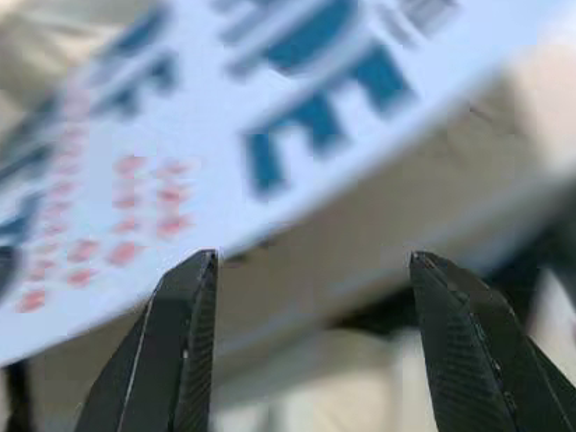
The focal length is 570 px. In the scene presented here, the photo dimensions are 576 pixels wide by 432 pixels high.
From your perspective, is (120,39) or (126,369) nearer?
(126,369)

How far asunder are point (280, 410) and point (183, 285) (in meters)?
0.07

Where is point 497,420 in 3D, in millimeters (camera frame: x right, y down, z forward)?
(27, 27, 76)

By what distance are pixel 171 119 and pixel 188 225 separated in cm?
5.0

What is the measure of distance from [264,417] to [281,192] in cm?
6.0

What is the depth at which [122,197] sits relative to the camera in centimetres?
16.3

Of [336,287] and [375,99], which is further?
[336,287]

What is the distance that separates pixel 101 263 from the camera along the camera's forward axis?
0.15 meters

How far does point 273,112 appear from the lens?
14.6 cm

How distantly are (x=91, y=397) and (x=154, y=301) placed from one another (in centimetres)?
1.8

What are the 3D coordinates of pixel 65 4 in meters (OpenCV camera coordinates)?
(-0.111, -0.104, 0.280)

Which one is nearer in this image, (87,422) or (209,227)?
(87,422)

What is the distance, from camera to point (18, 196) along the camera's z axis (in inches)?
7.83

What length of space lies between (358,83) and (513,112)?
41 mm

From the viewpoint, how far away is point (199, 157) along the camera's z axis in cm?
15.4

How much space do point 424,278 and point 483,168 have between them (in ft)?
0.14

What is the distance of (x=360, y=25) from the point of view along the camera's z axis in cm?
14.3

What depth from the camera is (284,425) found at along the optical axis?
144 millimetres

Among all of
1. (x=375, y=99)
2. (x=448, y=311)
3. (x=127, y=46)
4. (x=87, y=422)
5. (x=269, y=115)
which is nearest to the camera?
(x=87, y=422)

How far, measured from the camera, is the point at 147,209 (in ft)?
0.50

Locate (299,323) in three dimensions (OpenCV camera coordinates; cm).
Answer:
(0.3, 2.8, 15.1)

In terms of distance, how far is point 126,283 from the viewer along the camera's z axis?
13.5 cm

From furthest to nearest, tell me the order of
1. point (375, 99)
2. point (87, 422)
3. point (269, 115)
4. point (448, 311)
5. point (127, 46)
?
1. point (127, 46)
2. point (269, 115)
3. point (375, 99)
4. point (448, 311)
5. point (87, 422)
